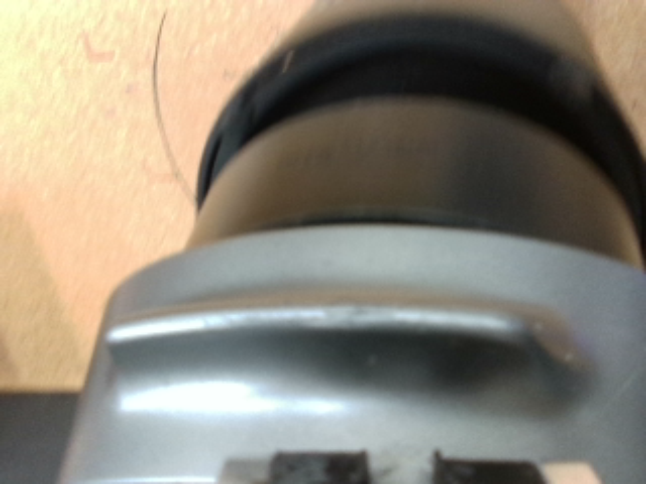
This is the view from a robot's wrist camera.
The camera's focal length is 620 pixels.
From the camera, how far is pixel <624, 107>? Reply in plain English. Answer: In camera coordinates, pixel <624, 107> has a depth of 0.402 m.
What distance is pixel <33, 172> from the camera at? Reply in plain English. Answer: The depth of pixel <33, 172> is 0.524 m.
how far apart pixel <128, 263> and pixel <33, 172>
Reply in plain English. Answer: The Euclidean distance from pixel <128, 263> to pixel <33, 172> measures 0.109 m.
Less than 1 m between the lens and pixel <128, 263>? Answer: Yes.
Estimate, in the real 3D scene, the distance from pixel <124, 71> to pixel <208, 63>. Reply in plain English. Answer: As the crow flies, pixel <124, 71> to pixel <208, 63> is 0.068 m.
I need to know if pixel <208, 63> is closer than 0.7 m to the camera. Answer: Yes.
